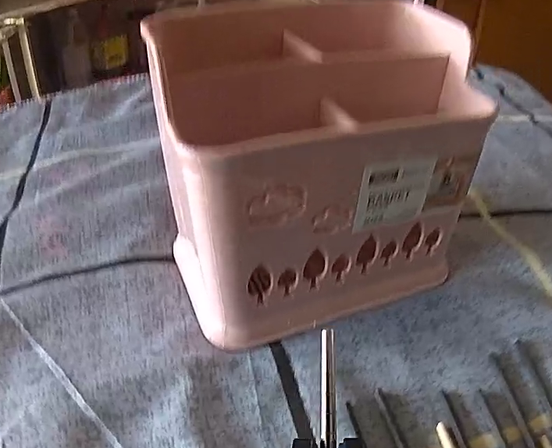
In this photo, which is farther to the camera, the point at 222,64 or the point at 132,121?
the point at 132,121

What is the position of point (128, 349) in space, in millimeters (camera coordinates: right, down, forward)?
(-76, 61, 230)

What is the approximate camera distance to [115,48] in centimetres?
137.4

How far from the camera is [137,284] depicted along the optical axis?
0.867 ft

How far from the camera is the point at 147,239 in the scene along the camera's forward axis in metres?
0.297

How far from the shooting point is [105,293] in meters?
0.259

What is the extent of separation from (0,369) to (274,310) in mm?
153

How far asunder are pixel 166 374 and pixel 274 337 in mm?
57

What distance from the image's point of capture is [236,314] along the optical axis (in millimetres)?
226

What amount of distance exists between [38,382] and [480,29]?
1.548 meters

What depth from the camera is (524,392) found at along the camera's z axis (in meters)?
0.206

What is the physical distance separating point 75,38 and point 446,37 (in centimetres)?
137.7

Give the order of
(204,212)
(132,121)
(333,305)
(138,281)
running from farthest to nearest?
1. (132,121)
2. (138,281)
3. (333,305)
4. (204,212)

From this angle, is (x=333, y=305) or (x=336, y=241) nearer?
(x=336, y=241)

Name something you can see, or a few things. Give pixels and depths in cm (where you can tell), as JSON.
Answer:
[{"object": "blue checked cloth", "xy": [62, 346], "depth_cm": 23.1}, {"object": "metal chopstick", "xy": [326, 383]}, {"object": "pink utensil holder", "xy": [320, 172], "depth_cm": 19.1}]

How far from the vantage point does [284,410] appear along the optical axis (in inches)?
8.01

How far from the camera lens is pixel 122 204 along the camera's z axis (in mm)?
321

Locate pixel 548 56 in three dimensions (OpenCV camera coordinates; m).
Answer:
(0.935, -0.656, 1.458)
